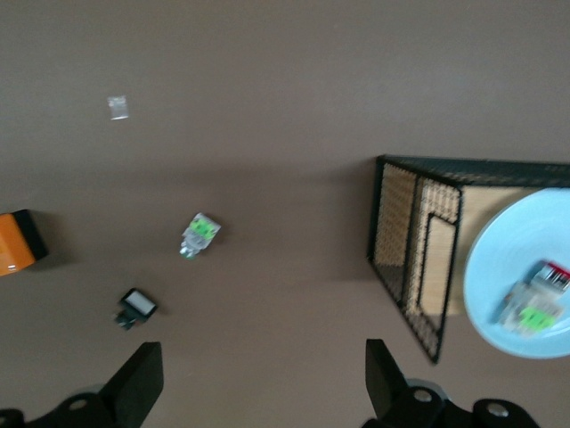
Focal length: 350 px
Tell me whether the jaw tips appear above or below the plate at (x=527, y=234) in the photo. below
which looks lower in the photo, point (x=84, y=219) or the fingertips the fingertips
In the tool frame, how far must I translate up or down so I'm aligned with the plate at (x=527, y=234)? 3.0 centimeters up
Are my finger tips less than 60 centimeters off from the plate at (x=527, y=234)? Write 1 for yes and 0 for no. 1
